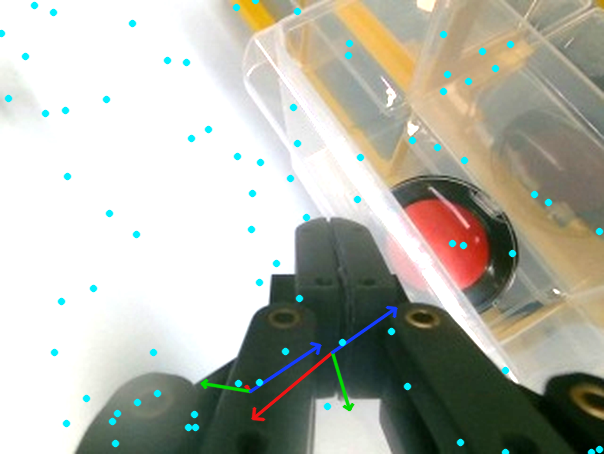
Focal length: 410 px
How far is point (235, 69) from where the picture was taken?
approx. 35.8 cm
